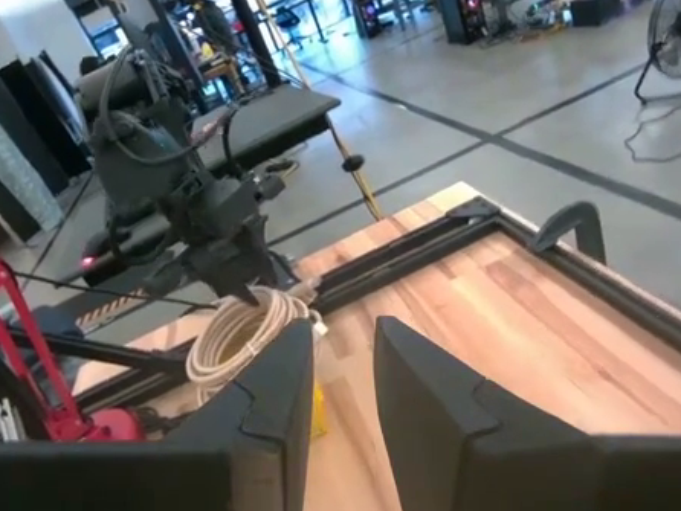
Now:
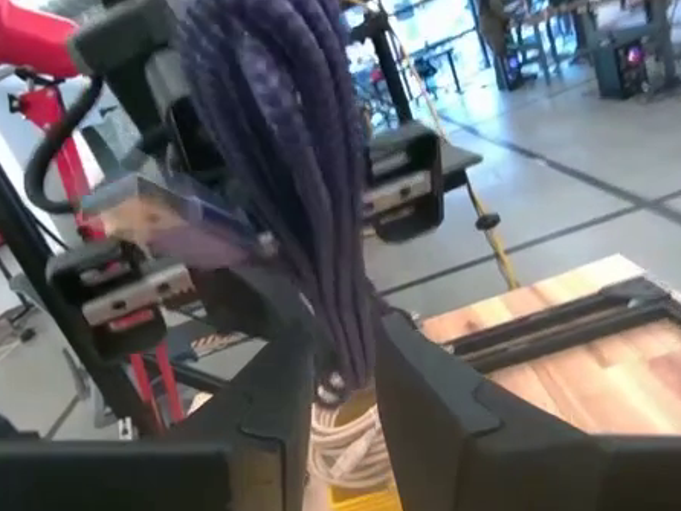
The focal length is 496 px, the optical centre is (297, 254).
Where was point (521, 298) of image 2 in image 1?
[383, 228]
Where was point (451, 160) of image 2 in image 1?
[311, 106]
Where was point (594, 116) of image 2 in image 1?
[444, 60]
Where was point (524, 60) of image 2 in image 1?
[380, 7]
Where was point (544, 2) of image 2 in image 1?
out of view
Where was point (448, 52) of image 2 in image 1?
[308, 0]
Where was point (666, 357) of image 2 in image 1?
[498, 263]
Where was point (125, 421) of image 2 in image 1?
[3, 403]
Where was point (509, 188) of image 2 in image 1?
[374, 132]
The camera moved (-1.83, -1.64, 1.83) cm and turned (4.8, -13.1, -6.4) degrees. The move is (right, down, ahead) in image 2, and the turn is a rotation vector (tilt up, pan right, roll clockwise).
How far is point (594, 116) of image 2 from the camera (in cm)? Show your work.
Same point in image 1: (444, 60)
Lens distortion: small
Corrected for the turn = (444, 60) rotated by (-4.8, 13.1, 6.4) degrees = (593, 114)
Shift in y = 114 − 116 = -2 px, too small to triangulate
Depth by eye ≈ 441.4 cm
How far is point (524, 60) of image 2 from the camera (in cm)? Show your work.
Same point in image 1: (380, 7)
Lens distortion: small
Corrected for the turn = (380, 7) rotated by (-4.8, 13.1, 6.4) degrees = (524, 59)
Shift in y = 59 − 60 = -1 px, too small to triangulate
Depth by eye ≈ 554.4 cm
